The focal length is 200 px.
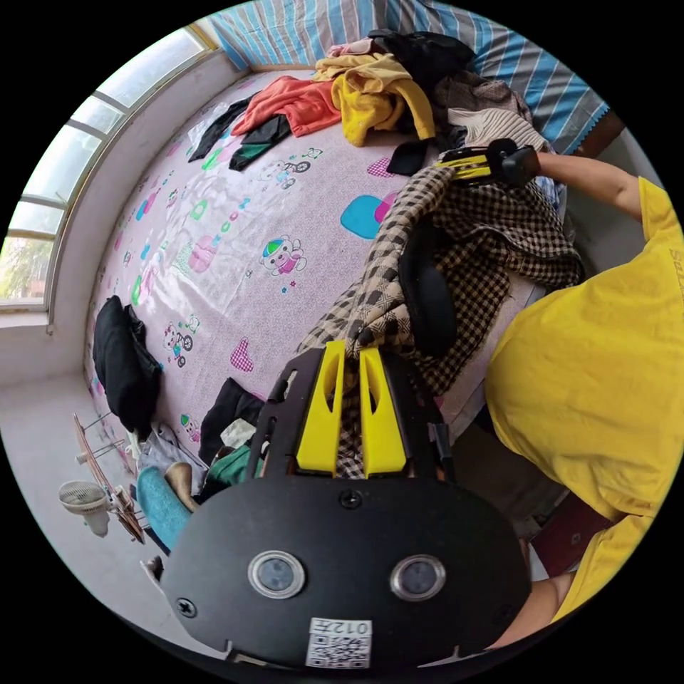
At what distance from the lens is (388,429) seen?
0.241 feet

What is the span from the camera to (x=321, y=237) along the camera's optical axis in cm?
46.8

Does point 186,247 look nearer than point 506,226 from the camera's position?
No

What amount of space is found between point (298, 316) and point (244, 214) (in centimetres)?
39.2

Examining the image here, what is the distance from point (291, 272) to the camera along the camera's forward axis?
48.5 centimetres

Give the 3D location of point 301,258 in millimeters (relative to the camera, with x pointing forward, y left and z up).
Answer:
(479, 110, 230)

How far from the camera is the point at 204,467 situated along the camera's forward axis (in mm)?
561

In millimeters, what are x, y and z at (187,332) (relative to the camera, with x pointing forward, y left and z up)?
(553, 530, 53)

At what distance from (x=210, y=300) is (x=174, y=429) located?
22.16 inches

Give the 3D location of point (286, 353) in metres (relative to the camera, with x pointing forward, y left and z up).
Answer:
(0.499, 0.149, -0.012)

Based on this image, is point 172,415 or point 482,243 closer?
point 482,243

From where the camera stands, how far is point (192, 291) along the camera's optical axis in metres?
0.54

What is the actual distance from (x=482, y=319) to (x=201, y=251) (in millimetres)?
861

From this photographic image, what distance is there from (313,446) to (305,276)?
475 mm

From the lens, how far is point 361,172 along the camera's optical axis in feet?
1.44

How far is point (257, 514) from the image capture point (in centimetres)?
4.1

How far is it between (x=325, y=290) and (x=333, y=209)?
23.1 centimetres

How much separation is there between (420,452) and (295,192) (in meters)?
0.66

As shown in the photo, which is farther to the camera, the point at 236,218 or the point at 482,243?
the point at 236,218

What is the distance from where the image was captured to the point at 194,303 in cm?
54.1

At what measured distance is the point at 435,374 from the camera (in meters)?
0.41
